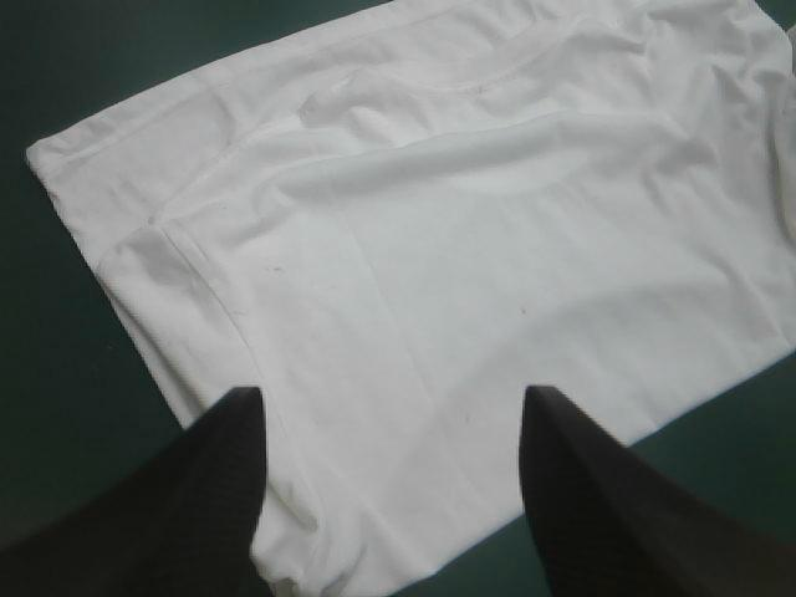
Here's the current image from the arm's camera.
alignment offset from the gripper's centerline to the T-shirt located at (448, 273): Right: 4 cm / down: 7 cm
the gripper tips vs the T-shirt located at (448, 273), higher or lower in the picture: Lower
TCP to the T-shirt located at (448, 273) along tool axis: 26 cm
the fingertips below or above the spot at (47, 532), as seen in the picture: Above
